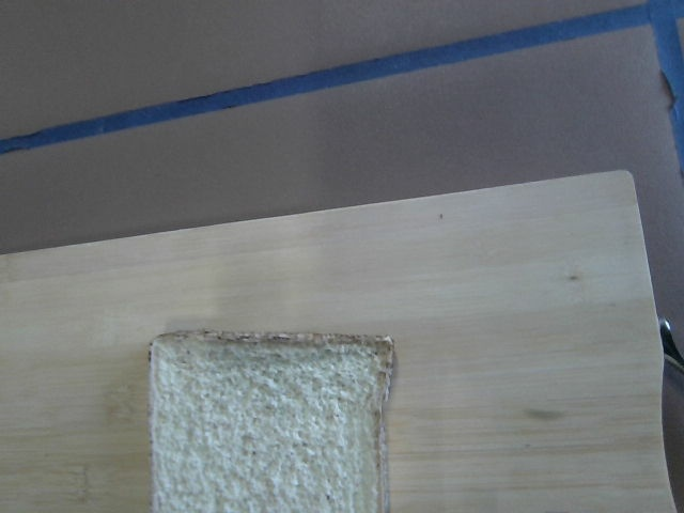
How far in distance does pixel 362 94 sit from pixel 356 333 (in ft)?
0.395

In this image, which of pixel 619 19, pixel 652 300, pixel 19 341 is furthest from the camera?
pixel 19 341

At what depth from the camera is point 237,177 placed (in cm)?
26.0

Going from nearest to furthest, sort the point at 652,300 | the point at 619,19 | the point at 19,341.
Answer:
the point at 652,300 < the point at 619,19 < the point at 19,341

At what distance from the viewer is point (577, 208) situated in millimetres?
214

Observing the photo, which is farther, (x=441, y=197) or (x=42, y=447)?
(x=42, y=447)

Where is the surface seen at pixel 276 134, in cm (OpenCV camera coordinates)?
(-3.5, -6.3, 25.8)

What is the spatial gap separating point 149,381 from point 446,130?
186mm

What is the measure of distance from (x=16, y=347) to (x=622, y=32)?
33.7 cm

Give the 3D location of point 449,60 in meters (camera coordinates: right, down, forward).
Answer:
(0.052, -0.096, 0.244)

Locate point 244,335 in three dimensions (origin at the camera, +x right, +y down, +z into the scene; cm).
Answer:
(-4.6, 3.7, 23.0)

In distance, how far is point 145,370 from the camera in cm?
24.2

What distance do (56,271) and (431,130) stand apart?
0.206m

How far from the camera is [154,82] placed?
274mm

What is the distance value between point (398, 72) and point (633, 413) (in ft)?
0.615

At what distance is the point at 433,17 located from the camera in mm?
248

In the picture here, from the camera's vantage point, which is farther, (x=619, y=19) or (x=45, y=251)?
(x=45, y=251)

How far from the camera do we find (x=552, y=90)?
233 mm

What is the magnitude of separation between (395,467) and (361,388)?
0.038 metres

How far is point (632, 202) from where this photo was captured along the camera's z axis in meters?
0.211

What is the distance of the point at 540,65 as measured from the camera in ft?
0.772

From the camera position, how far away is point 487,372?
213 mm

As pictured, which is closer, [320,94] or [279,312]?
[279,312]
